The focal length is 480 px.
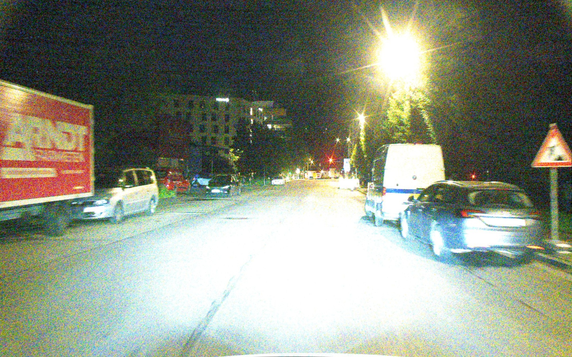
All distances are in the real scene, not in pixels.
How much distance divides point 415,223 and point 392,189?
319 cm

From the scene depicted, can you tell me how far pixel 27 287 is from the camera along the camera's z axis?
6.49 metres

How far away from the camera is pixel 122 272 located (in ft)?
25.1

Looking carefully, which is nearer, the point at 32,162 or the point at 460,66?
the point at 32,162

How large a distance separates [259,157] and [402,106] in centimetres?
4836

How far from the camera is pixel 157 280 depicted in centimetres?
695

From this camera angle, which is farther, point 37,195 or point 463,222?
point 37,195

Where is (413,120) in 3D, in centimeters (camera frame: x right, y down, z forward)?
(705, -301, 2766)

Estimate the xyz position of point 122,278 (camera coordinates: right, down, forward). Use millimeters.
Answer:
(-2511, 1466, 7196)

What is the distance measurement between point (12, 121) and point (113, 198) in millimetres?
5362

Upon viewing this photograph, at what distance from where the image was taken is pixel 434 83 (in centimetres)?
2257

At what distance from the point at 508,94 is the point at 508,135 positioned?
1.40m

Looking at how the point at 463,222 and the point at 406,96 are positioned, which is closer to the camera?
the point at 463,222

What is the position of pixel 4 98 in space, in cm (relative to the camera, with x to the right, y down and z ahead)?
(-556, -144, 933)

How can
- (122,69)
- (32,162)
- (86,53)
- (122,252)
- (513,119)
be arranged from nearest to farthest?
1. (122,252)
2. (32,162)
3. (86,53)
4. (513,119)
5. (122,69)

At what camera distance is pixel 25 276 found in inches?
283

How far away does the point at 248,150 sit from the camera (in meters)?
77.6

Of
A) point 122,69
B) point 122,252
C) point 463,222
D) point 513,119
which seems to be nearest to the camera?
point 463,222

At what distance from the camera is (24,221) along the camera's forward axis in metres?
11.8

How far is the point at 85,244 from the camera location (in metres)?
10.6

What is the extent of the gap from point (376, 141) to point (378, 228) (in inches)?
1098

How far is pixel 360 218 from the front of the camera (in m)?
18.0

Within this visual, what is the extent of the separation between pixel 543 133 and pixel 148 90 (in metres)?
15.4
